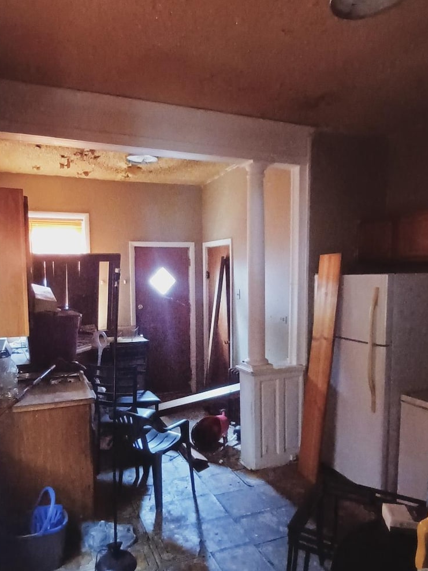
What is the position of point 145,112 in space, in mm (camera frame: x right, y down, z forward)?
(-437, -1073, 2634)

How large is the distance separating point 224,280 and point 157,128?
2.36 meters

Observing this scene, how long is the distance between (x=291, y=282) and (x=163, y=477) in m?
1.83

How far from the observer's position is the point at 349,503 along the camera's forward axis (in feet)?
8.68

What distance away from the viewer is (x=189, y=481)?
2851 millimetres

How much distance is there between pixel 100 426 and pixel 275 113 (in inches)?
103

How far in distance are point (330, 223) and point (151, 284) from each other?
249 cm

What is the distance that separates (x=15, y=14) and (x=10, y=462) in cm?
216

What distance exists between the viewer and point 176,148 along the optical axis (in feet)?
9.01

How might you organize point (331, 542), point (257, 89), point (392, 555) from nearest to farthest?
point (392, 555)
point (331, 542)
point (257, 89)

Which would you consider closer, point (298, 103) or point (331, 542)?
point (331, 542)

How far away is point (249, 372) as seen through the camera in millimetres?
3012

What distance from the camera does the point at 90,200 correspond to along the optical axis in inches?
189

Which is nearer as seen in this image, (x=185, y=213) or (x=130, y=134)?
(x=130, y=134)

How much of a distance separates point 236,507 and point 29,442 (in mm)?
1381

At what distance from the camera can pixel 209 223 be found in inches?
204

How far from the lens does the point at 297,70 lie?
2311 mm

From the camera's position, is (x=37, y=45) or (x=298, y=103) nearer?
(x=37, y=45)

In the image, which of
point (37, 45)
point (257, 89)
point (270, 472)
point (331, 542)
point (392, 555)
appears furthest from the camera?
point (270, 472)

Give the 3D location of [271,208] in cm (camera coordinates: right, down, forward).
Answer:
(53, -70, 390)

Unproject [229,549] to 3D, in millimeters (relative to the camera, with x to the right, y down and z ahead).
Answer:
(88, 1474, 2107)

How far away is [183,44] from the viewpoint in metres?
1.99

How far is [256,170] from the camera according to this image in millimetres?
3084
